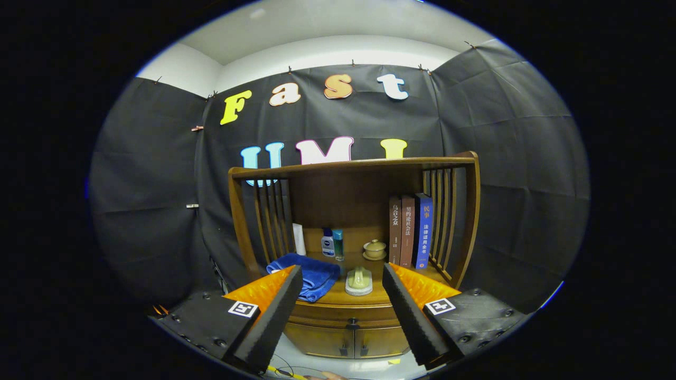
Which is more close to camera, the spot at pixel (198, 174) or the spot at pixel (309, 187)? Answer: spot at pixel (309, 187)
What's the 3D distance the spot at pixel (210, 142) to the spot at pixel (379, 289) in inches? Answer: 66.9
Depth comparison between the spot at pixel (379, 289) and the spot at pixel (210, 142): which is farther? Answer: spot at pixel (210, 142)
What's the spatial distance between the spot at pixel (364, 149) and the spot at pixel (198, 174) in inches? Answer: 55.1
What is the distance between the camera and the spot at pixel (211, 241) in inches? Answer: 45.3
